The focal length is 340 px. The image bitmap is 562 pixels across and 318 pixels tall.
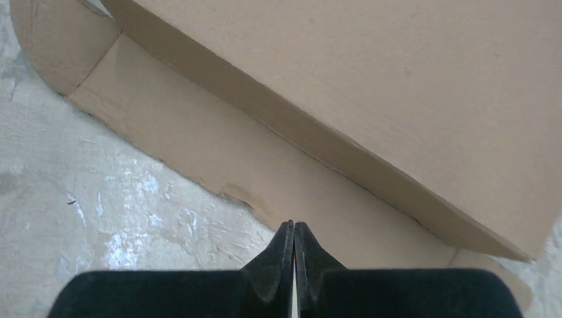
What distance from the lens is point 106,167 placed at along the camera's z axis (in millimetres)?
206

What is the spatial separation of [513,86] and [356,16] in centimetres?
8.8

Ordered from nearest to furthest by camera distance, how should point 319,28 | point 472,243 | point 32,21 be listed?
point 319,28 < point 472,243 < point 32,21

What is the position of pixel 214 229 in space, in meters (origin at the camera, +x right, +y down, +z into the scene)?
(-0.041, 0.043, 0.208)

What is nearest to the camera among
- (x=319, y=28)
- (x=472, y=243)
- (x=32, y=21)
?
(x=319, y=28)

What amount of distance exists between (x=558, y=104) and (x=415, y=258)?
0.396ft

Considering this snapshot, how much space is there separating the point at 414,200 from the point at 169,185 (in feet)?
0.47

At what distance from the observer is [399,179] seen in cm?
16.2

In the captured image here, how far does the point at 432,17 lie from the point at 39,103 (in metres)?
0.23

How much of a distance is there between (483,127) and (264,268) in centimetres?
13.4

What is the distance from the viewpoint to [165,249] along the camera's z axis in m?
0.20

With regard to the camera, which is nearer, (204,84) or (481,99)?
(481,99)

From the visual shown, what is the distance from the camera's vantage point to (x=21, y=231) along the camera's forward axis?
0.20 m

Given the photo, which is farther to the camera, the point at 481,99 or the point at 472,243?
the point at 472,243

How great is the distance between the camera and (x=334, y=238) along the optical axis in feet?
0.70

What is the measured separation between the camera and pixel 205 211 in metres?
0.21

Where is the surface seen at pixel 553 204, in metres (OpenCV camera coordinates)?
(0.138, 0.023, 0.159)

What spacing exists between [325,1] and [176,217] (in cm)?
14.7

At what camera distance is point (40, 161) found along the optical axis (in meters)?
0.20

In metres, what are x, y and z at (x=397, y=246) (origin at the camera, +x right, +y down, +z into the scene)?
(0.076, 0.057, 0.215)

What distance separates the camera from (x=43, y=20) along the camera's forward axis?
0.689ft

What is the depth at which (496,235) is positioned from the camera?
0.16 m

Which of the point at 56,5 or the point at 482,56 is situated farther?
the point at 56,5
